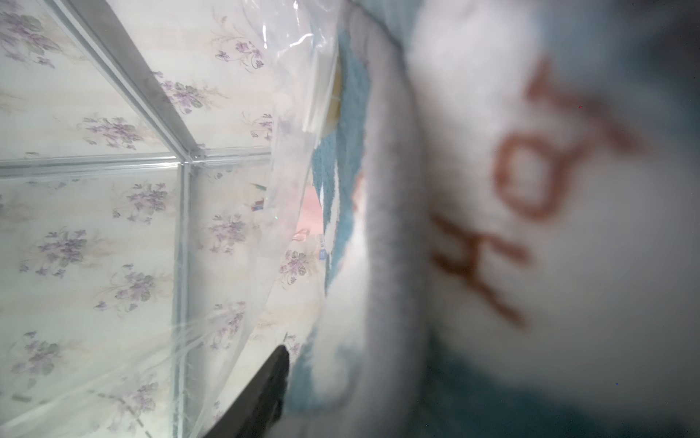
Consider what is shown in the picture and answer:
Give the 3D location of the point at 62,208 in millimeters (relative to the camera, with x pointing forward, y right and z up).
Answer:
(635, -751, 22)

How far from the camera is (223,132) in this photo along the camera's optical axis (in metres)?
0.660

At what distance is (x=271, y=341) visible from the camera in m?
0.623

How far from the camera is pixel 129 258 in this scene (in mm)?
627

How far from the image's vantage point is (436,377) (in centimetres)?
6.3

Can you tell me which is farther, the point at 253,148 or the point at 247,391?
the point at 253,148

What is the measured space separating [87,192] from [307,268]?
24.22 inches

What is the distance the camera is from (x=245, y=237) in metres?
0.685

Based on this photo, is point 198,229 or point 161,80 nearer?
point 161,80

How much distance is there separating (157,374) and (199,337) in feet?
0.372

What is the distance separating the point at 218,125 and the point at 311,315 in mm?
523

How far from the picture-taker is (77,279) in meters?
0.597

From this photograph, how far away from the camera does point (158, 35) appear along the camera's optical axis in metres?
0.425

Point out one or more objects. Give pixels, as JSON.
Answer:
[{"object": "blanket", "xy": [530, 227]}]

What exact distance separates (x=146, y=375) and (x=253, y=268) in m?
0.311

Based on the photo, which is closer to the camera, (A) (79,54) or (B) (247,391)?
(B) (247,391)

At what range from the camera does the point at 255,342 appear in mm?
616

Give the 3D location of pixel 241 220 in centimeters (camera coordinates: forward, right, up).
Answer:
(69.6, -31.3, -0.7)
